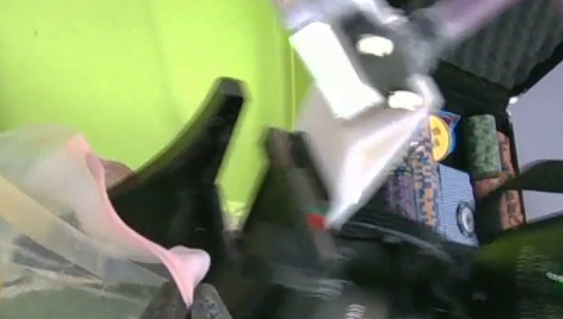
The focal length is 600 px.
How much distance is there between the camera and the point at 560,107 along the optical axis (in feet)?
2.729

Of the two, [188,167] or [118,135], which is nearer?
[188,167]

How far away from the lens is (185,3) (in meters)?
0.495

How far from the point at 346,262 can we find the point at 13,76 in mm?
265

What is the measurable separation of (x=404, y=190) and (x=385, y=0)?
7.09 inches

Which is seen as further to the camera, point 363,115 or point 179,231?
point 179,231

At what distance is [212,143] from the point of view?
246mm

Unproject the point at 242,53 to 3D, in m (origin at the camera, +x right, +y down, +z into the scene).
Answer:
(-0.035, -0.090, 0.527)

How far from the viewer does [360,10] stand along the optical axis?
0.552 feet

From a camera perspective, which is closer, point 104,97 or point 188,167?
point 188,167

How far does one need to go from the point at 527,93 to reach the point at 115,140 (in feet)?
2.047

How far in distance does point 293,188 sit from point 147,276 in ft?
0.188

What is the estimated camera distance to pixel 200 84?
0.485 metres

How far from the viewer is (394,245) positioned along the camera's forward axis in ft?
0.743

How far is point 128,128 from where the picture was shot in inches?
16.69

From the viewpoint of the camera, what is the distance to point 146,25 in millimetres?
459

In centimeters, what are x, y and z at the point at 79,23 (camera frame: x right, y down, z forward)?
(-14.2, -9.6, 41.6)

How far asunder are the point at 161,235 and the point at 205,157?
37 millimetres

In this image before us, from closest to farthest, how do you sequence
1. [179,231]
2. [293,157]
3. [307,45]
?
[307,45], [293,157], [179,231]

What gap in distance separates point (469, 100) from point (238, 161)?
0.367 metres

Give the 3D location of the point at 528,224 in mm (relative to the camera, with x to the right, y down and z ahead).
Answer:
(79, 22, 206)

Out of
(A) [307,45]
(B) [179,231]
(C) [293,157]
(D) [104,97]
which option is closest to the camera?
(A) [307,45]

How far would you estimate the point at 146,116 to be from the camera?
17.23 inches
